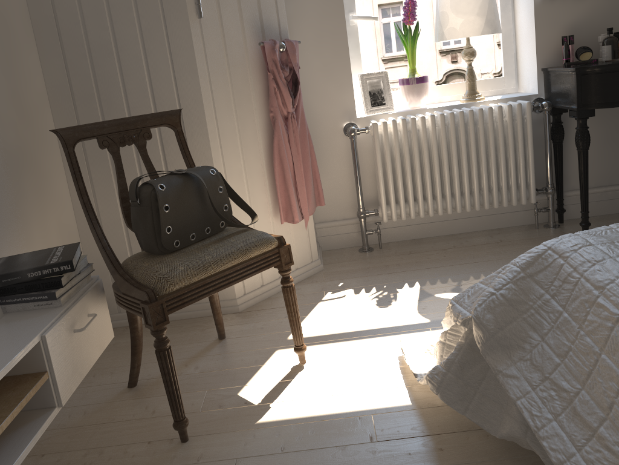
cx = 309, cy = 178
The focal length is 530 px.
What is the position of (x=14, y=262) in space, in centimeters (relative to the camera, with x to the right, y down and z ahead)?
(-83, 23, 150)

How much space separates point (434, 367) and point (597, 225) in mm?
1819

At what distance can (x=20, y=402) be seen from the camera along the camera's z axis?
1.16m

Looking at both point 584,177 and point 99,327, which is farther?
point 584,177

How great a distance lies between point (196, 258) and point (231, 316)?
78cm

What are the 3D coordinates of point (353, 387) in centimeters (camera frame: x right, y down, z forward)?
(14, 64, 164)

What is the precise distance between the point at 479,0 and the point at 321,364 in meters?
1.89

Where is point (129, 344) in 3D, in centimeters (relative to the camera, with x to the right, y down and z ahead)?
(-72, 66, 212)

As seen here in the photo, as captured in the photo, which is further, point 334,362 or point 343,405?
point 334,362

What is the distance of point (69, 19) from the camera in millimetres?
2066

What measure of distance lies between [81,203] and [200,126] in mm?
615

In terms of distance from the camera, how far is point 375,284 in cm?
239

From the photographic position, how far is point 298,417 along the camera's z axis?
153 centimetres

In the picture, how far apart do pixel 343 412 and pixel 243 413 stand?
300mm

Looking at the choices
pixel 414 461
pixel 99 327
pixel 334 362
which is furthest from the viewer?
pixel 334 362

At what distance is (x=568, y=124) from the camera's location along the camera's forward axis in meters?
2.80

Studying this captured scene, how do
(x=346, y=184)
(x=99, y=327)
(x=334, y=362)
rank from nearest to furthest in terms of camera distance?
(x=99, y=327)
(x=334, y=362)
(x=346, y=184)

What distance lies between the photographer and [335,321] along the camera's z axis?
209cm

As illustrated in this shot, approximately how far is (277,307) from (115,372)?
0.68 metres

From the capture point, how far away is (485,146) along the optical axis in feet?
8.73

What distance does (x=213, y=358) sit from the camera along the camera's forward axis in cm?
193

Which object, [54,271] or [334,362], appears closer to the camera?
[54,271]

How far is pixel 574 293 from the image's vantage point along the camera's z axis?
1.12 meters
